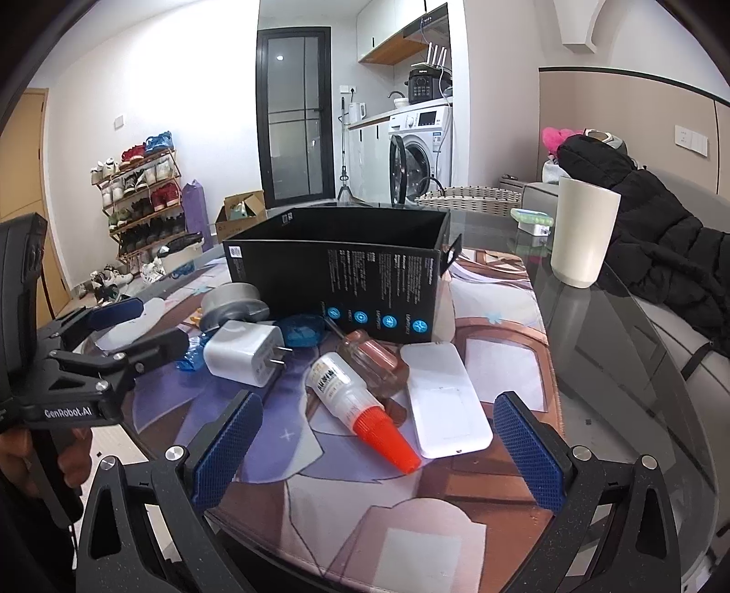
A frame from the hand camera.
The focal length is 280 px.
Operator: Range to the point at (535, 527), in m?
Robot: Roughly 0.085 m from the viewpoint.
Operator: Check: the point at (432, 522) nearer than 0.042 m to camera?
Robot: no
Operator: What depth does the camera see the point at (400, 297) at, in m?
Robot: Approximately 0.181 m.
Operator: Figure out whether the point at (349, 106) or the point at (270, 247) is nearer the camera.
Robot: I'd say the point at (270, 247).
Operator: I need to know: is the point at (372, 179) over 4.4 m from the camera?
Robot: no
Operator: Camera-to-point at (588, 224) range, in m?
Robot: About 0.234 m from the camera.
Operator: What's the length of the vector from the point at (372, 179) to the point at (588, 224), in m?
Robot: Looks like 2.281 m.
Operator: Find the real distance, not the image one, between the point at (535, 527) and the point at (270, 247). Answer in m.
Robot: Just about 0.235 m.
